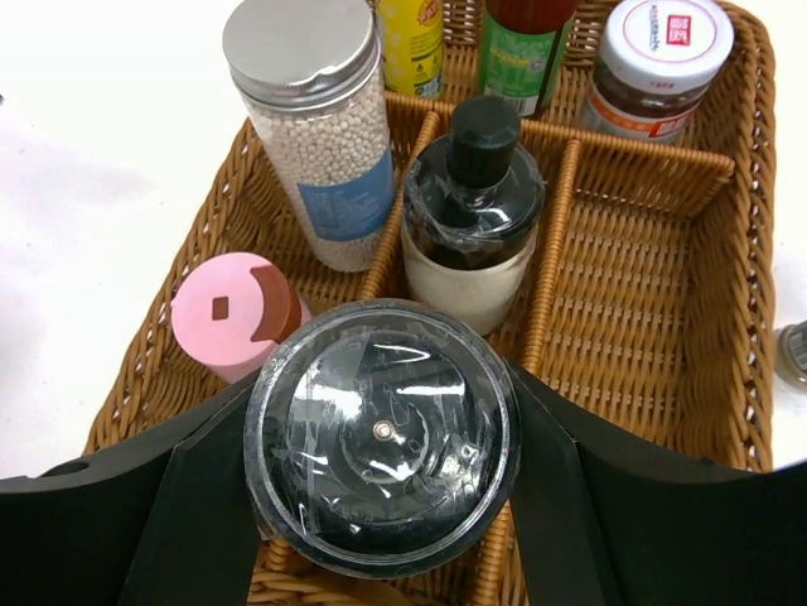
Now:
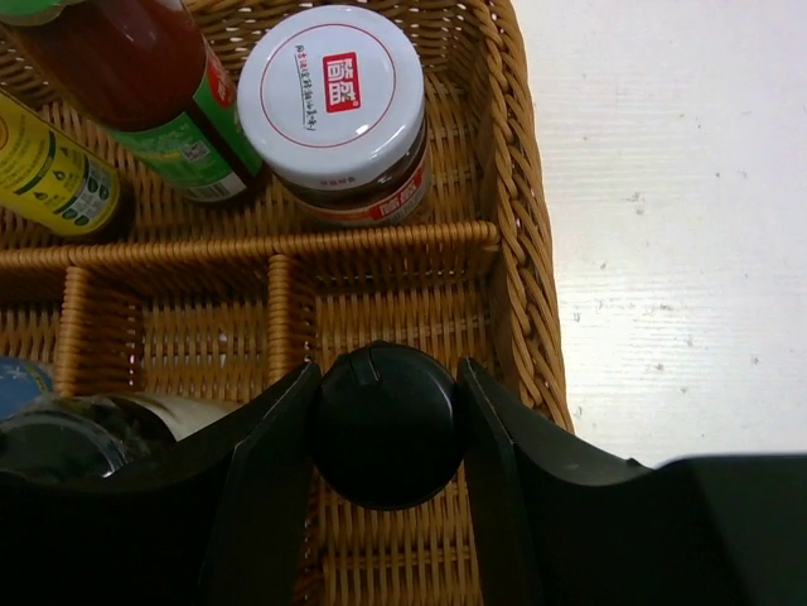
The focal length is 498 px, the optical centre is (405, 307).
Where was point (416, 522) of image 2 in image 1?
[604, 369]
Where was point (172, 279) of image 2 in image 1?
hidden
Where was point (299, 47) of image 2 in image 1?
[654, 6]
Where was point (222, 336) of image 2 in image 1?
hidden
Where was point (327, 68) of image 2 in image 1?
[670, 21]
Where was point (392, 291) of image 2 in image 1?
[616, 213]
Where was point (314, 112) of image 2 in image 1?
[658, 42]
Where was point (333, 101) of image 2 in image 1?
[671, 38]
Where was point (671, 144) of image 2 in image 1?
out of view
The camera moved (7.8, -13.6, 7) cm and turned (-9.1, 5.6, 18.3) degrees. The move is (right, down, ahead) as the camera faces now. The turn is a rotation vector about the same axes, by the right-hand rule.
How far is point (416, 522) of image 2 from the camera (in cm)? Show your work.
Same point in image 1: (604, 369)
Lens distortion: small
With the camera's turn undone = (604, 369) rotated by (9.1, -5.6, -18.3) degrees = (547, 234)
Disparity in y = 234 − 522 = -288 px
Pixels from centre = 234 − 307 = -73 px
Depth = (focal length × move down − pixels from centre × move ahead) / disparity = (498 × (-13.6) − (-73) × 7) / (-288) = (-6772.8 − (-511)) / (-288) = -6261.8 / (-288) = 21.7 cm
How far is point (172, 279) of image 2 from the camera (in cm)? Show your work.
Same point in image 1: hidden, so can't triangulate
Depth by eye ≈ 21.5 cm
